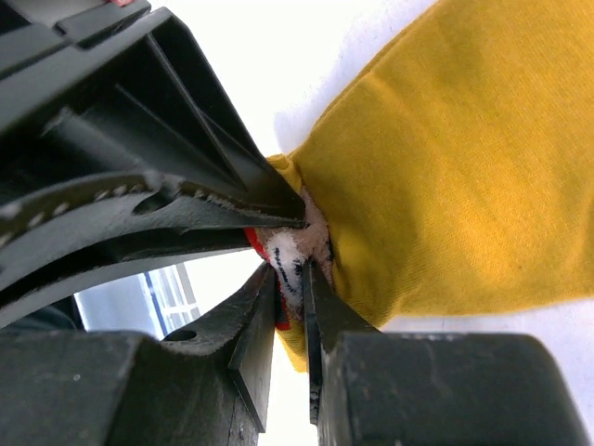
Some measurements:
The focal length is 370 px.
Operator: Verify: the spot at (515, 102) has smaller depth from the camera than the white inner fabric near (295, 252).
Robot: yes
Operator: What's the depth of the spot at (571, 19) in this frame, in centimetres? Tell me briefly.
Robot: The spot at (571, 19) sits 7.7 cm from the camera.
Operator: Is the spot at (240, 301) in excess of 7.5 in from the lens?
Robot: no
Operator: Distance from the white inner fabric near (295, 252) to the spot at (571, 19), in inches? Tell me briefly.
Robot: The spot at (571, 19) and the white inner fabric near (295, 252) are 3.8 in apart.
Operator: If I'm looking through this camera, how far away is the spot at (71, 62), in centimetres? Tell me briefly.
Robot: The depth of the spot at (71, 62) is 6.0 cm.
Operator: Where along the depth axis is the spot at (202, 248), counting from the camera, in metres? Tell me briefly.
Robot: The camera sees the spot at (202, 248) at a depth of 0.115 m.
